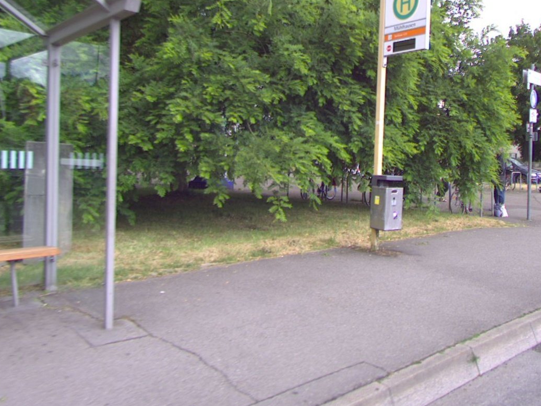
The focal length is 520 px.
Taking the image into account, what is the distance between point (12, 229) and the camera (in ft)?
27.2

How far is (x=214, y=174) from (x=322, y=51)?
2495 mm

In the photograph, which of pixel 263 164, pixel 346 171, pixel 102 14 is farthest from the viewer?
pixel 346 171

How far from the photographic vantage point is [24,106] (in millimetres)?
7578

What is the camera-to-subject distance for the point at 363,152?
863cm

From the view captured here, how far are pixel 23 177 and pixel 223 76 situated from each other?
2976mm

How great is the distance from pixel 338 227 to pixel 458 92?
4.24m

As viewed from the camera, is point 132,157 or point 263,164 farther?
point 132,157

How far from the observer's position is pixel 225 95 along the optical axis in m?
7.27

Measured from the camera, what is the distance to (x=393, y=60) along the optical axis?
836 cm

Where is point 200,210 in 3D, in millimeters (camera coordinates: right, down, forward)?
(-1474, 145, 11100)

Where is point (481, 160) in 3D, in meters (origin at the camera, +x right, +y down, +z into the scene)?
(4.66, -0.90, 11.23)

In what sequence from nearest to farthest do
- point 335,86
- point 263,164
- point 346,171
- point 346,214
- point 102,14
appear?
point 102,14
point 263,164
point 335,86
point 346,171
point 346,214

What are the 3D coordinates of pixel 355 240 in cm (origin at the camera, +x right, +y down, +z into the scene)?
(127, 53, 774)

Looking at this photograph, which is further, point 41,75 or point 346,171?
point 346,171

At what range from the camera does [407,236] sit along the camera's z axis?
826 centimetres

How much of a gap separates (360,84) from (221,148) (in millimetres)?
2974

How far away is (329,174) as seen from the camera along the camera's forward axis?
28.0ft

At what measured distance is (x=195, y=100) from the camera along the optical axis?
708 cm

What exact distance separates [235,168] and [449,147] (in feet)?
16.2

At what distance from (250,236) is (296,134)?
1.75 meters

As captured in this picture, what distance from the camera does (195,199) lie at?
12599 mm
